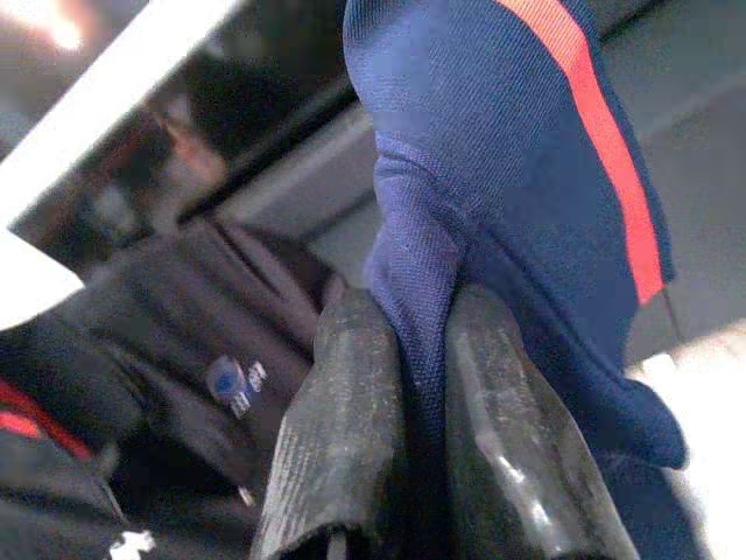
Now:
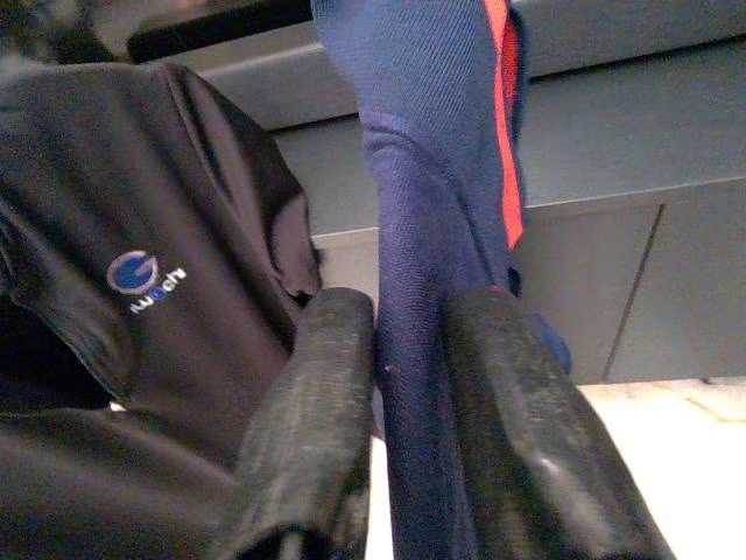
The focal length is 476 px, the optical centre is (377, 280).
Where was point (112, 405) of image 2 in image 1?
[242, 499]
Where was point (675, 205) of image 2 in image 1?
hidden
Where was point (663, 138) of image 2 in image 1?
hidden
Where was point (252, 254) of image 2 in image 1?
[309, 333]
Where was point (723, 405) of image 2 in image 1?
out of view
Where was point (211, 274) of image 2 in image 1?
[283, 359]
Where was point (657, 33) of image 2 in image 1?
hidden
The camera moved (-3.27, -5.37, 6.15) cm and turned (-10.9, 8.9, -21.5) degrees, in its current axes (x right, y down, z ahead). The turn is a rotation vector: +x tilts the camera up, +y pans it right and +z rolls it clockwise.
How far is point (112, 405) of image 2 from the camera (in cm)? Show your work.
Match in image 1: (242, 499)
Lens distortion: small
Without the rotation = (242, 499) rotated by (10.9, -8.9, 21.5) degrees = (113, 332)
Shift in y = 332 - 405 = -73 px
Pixels from centre = 332 - 280 = 52 px
Depth = (focal length · move down - pixels from centre · move ahead) / shift = (476 · (-5.37) - 52 · 6.15) / (-73) = (-2556.12 - 319.8) / (-73) = -2875.92 / (-73) = 39.4 cm
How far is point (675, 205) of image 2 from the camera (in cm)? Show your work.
Match in image 1: hidden, so can't triangulate
Depth by eye ≈ 34.9 cm
